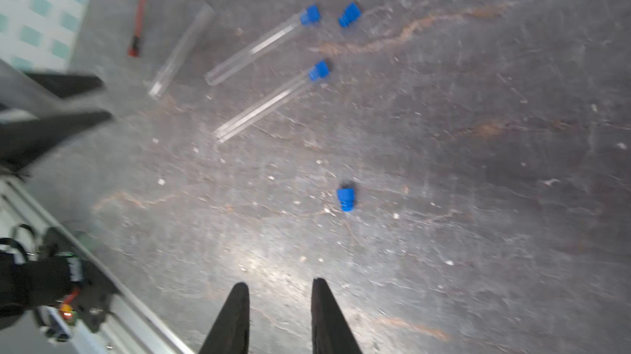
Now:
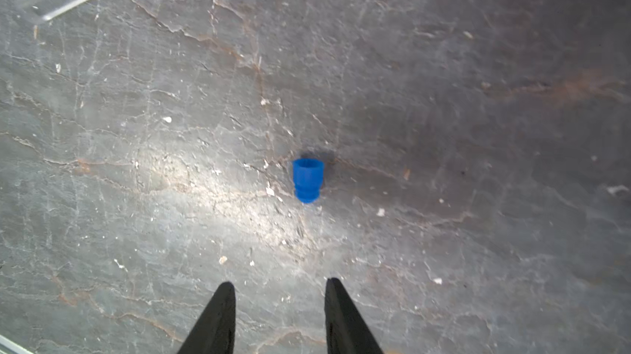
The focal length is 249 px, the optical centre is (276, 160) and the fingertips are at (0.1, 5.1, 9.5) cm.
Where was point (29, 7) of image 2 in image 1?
[215, 138]
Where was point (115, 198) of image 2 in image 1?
[243, 224]
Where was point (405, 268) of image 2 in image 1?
[423, 254]
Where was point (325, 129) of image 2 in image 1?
[353, 171]
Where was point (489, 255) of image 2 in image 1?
[480, 239]
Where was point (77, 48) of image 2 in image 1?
[232, 151]
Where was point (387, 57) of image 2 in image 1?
[378, 130]
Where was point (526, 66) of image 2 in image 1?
[456, 122]
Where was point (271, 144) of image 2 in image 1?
[325, 183]
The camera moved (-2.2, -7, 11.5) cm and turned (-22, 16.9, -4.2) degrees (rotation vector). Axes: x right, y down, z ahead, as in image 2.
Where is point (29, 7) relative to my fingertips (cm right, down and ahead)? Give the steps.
Same point in image 1: (215, 138)
Lens distortion: small
With the camera's turn undone = (215, 138) rotated by (22, -16.9, 4.2) degrees = (119, 12)
Disparity in x = 119 − 29 = 90 px
Pixels from centre = 119 − 276 = -157 px
Depth = (focal length × move right − pixels from centre × move ahead) / disparity = (249 × (-2.2) − (-157) × 11.5) / 90 = (-547.8 − (-1805.5)) / 90 = 1257.7 / 90 = 14.0 cm
Right of the camera ≈ -14.0 cm
Down from the camera ≈ -8.1 cm
Offset = (right, down, depth) − fingertips = (-14.0, -8.1, 14.0) − (0.1, 5.1, 9.5) = (-14.1, -13.2, 4.5) cm
Between the fingers? no
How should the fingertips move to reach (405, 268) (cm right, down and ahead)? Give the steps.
Same point in image 1: (423, 254)
Lens distortion: small
With the camera's turn undone = (423, 254) rotated by (22, -16.9, 4.2) degrees = (327, 156)
Disparity in y = 156 − 268 = -112 px
Pixels from centre = 156 − 160 = -4 px
Depth = (focal length × move down − pixels from centre × move ahead) / disparity = (249 × (-7) − (-4) × 11.5) / (-112) = (-1743 − (-46)) / (-112) = -1697 / (-112) = 15.2 cm
Right of the camera ≈ 8.0 cm
Down from the camera ≈ 6.1 cm
Offset = (right, down, depth) − fingertips = (8.0, 6.1, 15.2) − (0.1, 5.1, 9.5) = (7.9, 1.0, 5.7) cm
Between the fingers? no
